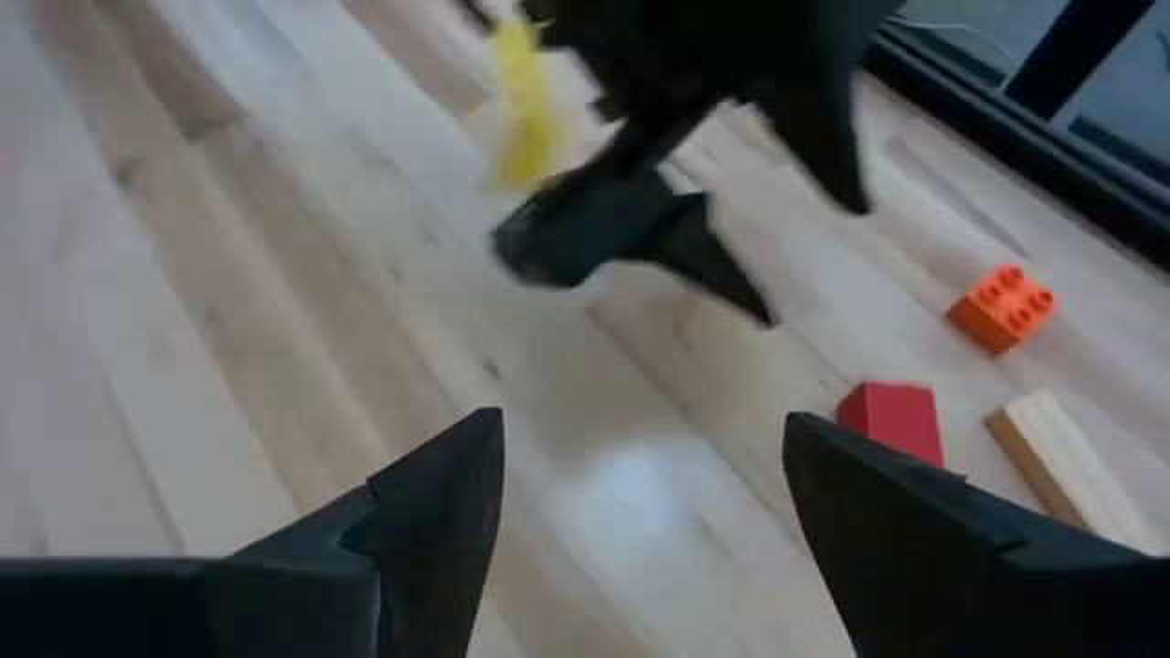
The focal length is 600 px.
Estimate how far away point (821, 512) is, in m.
0.092
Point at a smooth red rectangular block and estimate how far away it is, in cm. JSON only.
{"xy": [887, 410], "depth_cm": 24.0}
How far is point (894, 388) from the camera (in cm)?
24.5
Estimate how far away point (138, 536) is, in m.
0.246
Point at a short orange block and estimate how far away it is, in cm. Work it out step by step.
Pixel: (997, 313)
Opposite edges: (972, 339), (1032, 280)
Apparent span = sqrt((1032 - 972)^2 + (339 - 280)^2) = 84 px
Physical span ≈ 3.8 cm
Depth = focal length * physical span / apparent span = 600 * 3.8 / 84 = 27.1 cm
